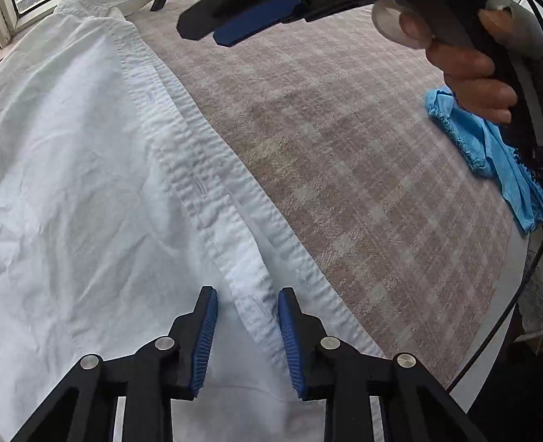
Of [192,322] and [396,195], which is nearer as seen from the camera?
[192,322]

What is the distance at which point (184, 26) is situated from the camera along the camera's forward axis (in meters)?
0.095

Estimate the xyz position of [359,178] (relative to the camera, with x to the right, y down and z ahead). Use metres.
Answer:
(0.064, -0.031, 0.176)

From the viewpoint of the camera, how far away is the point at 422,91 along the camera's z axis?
262 mm

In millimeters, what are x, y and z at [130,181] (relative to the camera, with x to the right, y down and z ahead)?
(-73, -21, 118)

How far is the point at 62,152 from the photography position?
0.350 feet

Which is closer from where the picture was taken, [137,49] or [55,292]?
[55,292]

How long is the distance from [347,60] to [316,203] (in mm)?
194

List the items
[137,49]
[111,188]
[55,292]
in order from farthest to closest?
[137,49]
[111,188]
[55,292]

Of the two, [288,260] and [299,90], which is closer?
[288,260]

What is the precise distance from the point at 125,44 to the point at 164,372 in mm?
234

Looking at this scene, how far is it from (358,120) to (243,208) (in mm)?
136

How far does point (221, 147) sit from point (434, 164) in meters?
0.201

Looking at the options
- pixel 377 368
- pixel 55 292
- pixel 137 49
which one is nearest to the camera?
pixel 377 368

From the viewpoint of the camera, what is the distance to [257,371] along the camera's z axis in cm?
10.7

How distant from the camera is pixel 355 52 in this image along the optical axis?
251 millimetres

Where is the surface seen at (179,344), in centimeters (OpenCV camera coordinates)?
(-2.9, 4.0, 7.2)

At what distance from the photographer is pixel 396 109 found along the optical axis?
0.224 m

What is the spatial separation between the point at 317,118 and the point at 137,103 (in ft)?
0.435

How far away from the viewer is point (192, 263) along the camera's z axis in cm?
11.7

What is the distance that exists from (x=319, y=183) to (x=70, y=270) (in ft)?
0.507

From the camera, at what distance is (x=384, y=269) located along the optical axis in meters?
0.155

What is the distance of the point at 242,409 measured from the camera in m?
0.097
